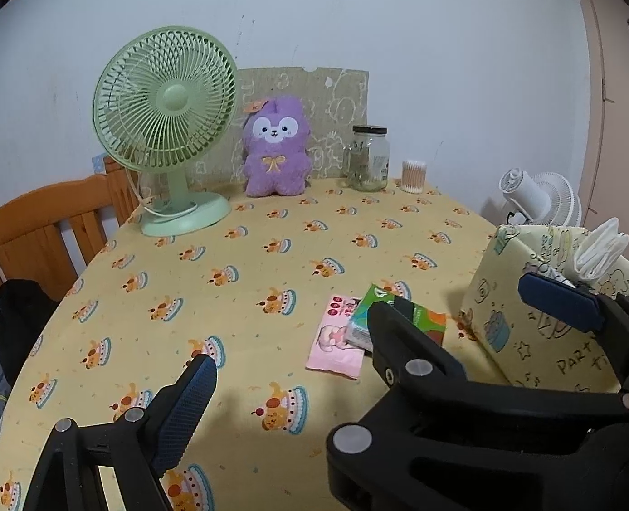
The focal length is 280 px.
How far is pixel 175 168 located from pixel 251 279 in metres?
0.22

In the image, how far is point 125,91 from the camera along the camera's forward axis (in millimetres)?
249

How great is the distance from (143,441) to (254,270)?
0.853 feet

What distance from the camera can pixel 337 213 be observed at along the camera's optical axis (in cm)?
46.3

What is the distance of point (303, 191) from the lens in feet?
1.85

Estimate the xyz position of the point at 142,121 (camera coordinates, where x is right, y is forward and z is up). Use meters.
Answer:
(-0.217, 0.277, 0.177)

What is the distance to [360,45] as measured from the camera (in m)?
0.52

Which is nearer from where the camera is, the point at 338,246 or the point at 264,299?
the point at 264,299

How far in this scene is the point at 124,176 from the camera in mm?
515

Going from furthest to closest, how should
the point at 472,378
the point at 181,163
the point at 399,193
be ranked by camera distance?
the point at 399,193
the point at 181,163
the point at 472,378

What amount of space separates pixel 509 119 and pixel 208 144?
2.841 feet

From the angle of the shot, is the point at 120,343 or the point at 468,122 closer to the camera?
the point at 120,343

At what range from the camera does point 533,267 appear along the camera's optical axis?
14.5 cm

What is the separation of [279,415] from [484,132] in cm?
88.2

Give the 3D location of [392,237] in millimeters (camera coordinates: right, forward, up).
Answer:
(111, 386, 26)

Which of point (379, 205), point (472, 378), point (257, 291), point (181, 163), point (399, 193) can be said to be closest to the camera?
point (472, 378)

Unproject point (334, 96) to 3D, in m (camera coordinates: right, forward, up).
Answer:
(0.045, 0.575, 0.373)

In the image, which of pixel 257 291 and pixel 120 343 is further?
pixel 257 291

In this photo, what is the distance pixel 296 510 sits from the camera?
0.339 ft

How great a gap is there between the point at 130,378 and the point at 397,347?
0.21 metres

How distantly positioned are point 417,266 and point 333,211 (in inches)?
7.95

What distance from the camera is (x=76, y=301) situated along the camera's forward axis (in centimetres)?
25.6

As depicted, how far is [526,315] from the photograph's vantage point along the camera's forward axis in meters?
0.15
